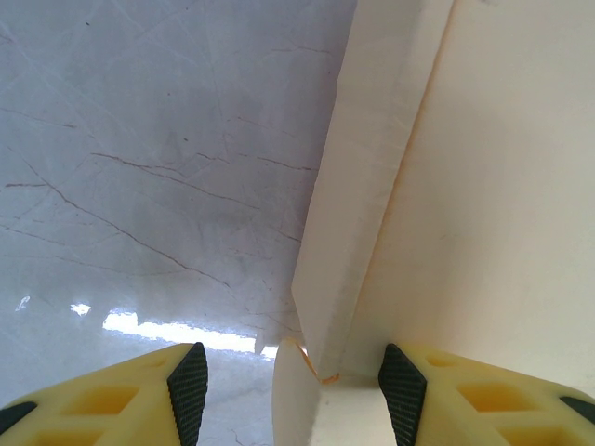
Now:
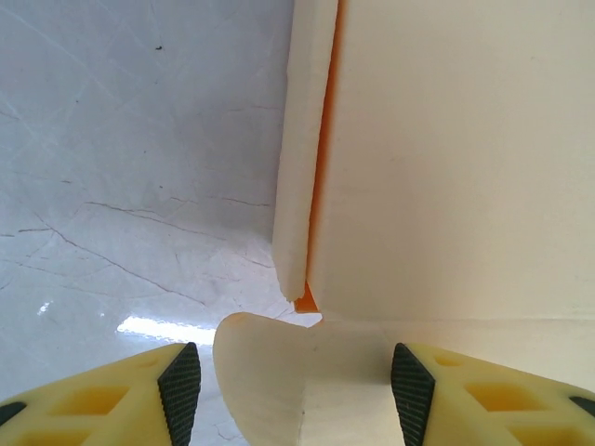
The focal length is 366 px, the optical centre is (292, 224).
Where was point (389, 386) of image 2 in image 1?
moved
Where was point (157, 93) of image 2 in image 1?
[187, 22]
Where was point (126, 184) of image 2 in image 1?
[144, 133]
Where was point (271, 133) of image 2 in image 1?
[319, 82]
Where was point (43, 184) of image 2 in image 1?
[40, 127]
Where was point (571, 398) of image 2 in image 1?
on the gripper
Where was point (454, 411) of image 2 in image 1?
on the gripper
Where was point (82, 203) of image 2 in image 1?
[87, 154]
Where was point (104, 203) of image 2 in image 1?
[115, 155]
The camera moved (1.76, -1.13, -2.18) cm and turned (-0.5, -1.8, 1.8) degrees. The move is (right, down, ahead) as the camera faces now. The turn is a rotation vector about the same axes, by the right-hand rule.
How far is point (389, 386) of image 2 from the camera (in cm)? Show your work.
Same point in image 1: it moved, so can't triangulate
Depth by eye ~ 9.5 cm
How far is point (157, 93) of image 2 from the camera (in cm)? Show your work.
Same point in image 1: (187, 22)
Lens distortion: small
Corrected for the turn = (187, 22) rotated by (0.5, 1.8, -1.8) degrees = (193, 23)
Disparity in y = 23 - 93 = -70 px
Pixels from centre = 23 - 224 = -201 px
Depth = (focal length * move down - pixels from centre * move ahead) / disparity = (366 * (-1.13) - (-201) * (-2.18)) / (-70) = (-413.58 - 438.18) / (-70) = -851.76 / (-70) = 12.2 cm
